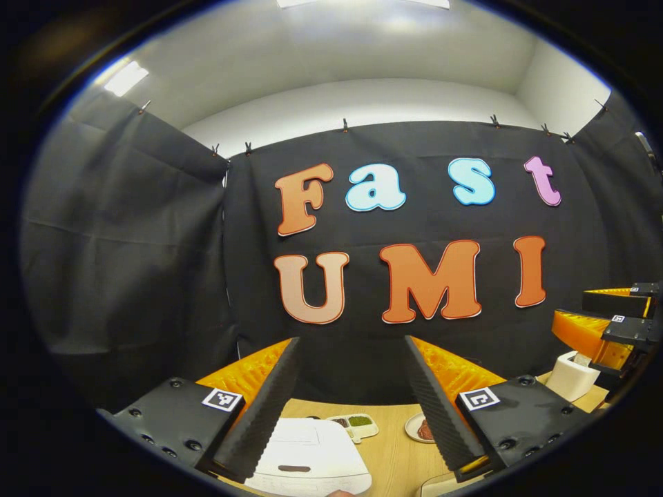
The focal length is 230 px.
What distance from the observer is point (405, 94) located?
1394 mm

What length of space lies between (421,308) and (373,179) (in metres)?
0.59

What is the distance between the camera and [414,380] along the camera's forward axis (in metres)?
0.10

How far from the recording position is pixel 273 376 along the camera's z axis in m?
0.09

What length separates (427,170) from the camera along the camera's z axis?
76.8cm

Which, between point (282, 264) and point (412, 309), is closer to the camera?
point (412, 309)

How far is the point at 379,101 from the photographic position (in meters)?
1.46

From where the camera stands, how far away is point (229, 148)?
1.23 m

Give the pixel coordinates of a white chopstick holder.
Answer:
[571,376]

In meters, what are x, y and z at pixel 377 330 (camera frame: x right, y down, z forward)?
(0.160, 0.336, 0.725)

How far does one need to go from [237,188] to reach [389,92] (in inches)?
63.18

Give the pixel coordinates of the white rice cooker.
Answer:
(308,455)

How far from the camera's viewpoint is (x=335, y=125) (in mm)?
1214

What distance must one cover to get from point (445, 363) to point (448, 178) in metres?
0.83

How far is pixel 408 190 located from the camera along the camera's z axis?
779 mm

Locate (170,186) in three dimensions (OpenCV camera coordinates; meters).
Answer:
(-0.709, -0.308, 0.741)

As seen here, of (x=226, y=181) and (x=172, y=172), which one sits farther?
(x=226, y=181)

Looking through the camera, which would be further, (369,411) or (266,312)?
(266,312)

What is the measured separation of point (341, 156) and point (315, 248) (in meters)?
0.49
